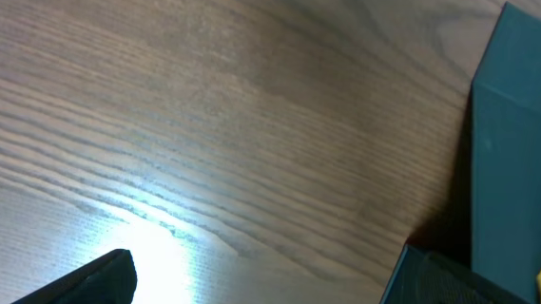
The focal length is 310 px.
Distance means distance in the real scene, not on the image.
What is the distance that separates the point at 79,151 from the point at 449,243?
345 millimetres

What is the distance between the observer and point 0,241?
245 mm

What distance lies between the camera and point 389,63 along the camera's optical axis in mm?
273

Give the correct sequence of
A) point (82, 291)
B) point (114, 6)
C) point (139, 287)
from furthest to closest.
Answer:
point (139, 287) > point (114, 6) > point (82, 291)

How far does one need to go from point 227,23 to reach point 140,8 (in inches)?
2.67

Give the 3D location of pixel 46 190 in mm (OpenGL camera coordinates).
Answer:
(-178, -31, -245)

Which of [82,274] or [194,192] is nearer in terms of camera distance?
[82,274]

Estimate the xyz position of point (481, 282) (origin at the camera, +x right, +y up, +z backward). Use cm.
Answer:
(4.9, -3.0, -7.0)

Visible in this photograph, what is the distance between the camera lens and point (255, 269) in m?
0.276

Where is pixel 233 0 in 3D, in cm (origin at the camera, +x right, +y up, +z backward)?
(-3.0, 12.2, -25.0)

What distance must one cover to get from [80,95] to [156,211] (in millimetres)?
109

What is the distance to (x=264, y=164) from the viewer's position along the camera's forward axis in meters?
0.267

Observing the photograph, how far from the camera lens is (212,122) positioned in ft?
0.845

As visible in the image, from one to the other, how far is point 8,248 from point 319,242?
10.14 inches

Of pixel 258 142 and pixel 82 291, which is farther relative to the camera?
pixel 258 142

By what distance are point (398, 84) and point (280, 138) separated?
4.62 inches

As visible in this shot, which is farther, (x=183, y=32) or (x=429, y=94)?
(x=429, y=94)

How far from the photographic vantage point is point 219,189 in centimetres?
26.4

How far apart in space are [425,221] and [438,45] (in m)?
0.165

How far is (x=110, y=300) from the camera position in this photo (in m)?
0.083

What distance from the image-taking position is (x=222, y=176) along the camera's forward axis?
26.3 centimetres

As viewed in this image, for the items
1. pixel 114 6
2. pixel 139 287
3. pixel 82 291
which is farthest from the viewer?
pixel 139 287

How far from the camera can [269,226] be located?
0.273m
